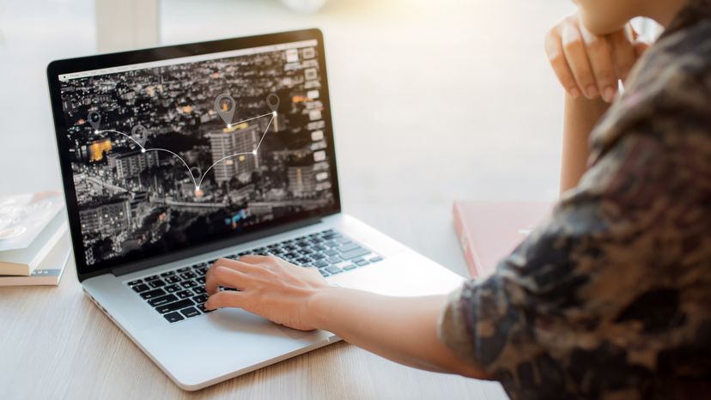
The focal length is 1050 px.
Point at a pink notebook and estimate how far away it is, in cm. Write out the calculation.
Position in the image: (495, 229)
Edge pixels: (462, 247), (551, 202)
Size in pixels = sqrt((551 - 462)**2 + (247 - 202)**2) = 100 px
Actual size ~ 12.1 cm
Depth = focal length * actual size / size in pixels = 1050 * 12.1 / 100 = 127.0 cm
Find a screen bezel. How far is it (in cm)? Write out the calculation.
Position in the image: (158, 57)
Edge pixels: (63, 183), (328, 93)
Size in pixels = sqrt((328 - 63)**2 + (183 - 93)**2) = 280 px
Actual size ~ 31.2 cm
Depth = focal length * actual size / size in pixels = 1050 * 31.2 / 280 = 117.0 cm
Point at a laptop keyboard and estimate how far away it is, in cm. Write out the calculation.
Position in the image: (300, 252)
Edge pixels: (141, 296), (378, 255)
Size in pixels = sqrt((378 - 141)**2 + (296 - 255)**2) = 241 px
Actual size ~ 27.0 cm
Depth = focal length * actual size / size in pixels = 1050 * 27.0 / 241 = 117.6 cm
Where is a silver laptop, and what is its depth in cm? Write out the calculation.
Position in the image: (212, 194)
Edge pixels: (92, 57), (336, 338)
Size in pixels = sqrt((336 - 92)**2 + (338 - 57)**2) = 372 px
Actual size ~ 42.1 cm
Depth = focal length * actual size / size in pixels = 1050 * 42.1 / 372 = 118.8 cm
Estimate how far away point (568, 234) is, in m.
0.80
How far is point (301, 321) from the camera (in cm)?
103.4
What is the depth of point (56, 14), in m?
1.50
